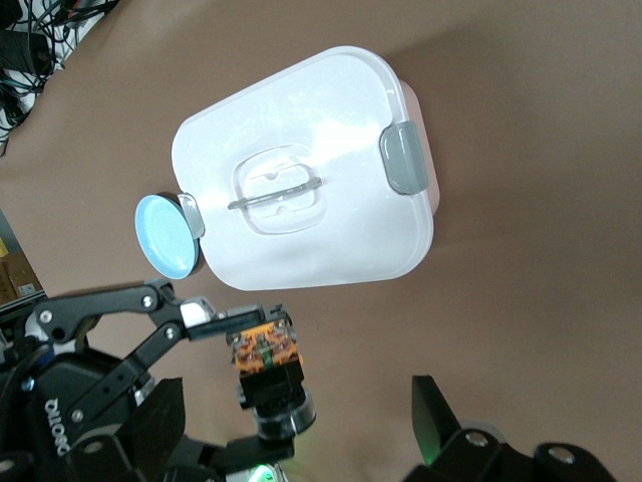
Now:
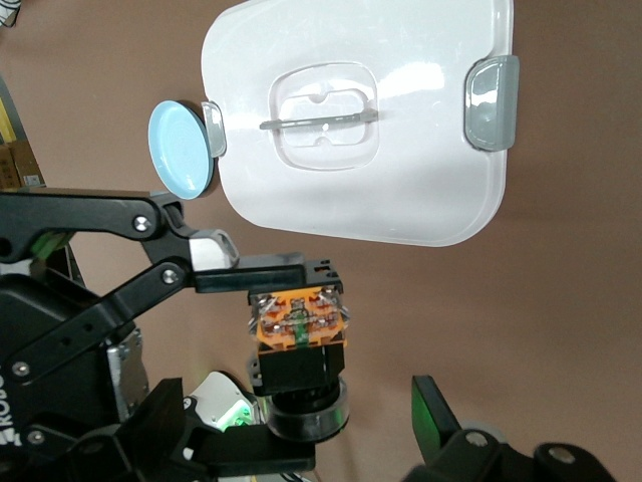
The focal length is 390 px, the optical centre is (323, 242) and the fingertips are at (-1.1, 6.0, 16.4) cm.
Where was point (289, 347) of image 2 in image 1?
[260, 369]
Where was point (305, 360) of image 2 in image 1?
[273, 376]
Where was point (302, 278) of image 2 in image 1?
[259, 318]
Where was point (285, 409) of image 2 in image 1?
[265, 415]
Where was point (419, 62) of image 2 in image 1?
[342, 136]
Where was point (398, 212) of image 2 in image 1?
[354, 256]
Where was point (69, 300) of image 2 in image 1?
[104, 364]
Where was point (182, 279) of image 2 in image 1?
[178, 334]
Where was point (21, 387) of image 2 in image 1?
[78, 430]
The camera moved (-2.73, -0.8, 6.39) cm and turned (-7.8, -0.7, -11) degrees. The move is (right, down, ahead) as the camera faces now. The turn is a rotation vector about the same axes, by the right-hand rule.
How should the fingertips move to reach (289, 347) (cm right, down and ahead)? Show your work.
In image 1: (260, 369)
Lens distortion: small
Corrected for the turn = (260, 369) rotated by (7.8, 0.7, 11) degrees = (249, 299)
Disparity in y = 299 - 347 = -48 px
Pixels from centre = 299 - 242 = 57 px
Depth = (focal length * move down - pixels from centre * move ahead) / disparity = (390 * (-0.8) - 57 * 6.39) / (-48) = (-312 - 364.23) / (-48) = -676.23 / (-48) = 14.1 cm
Right of the camera = (x - centre x) * depth / focal length = (289 - 323) * 14.1 / 390 = -1.2 cm
Down from the camera = (y - centre y) * depth / focal length = (347 - 242) * 14.1 / 390 = 3.8 cm
From the fingertips = (right, down, depth) - fingertips = (-1.2, 3.8, 14.1) - (-1.1, 6.0, 16.4) = (-0.1, -2.2, -2.3) cm
Is that point where the fingertips would close? no
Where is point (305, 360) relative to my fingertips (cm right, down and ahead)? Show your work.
In image 1: (273, 376)
Lens distortion: small
Corrected for the turn = (273, 376) rotated by (7.8, 0.7, 11) degrees = (261, 308)
Disparity in y = 308 - 360 = -52 px
Pixels from centre = 308 - 242 = 66 px
Depth = (focal length * move down - pixels from centre * move ahead) / disparity = (390 * (-0.8) - 66 * 6.39) / (-52) = (-312 - 421.74) / (-52) = -733.74 / (-52) = 14.1 cm
Right of the camera = (x - centre x) * depth / focal length = (305 - 323) * 14.1 / 390 = -0.7 cm
Down from the camera = (y - centre y) * depth / focal length = (360 - 242) * 14.1 / 390 = 4.3 cm
From the fingertips = (right, down, depth) - fingertips = (-0.7, 4.3, 14.1) - (-1.1, 6.0, 16.4) = (0.4, -1.7, -2.3) cm
Is that point where the fingertips would close? no
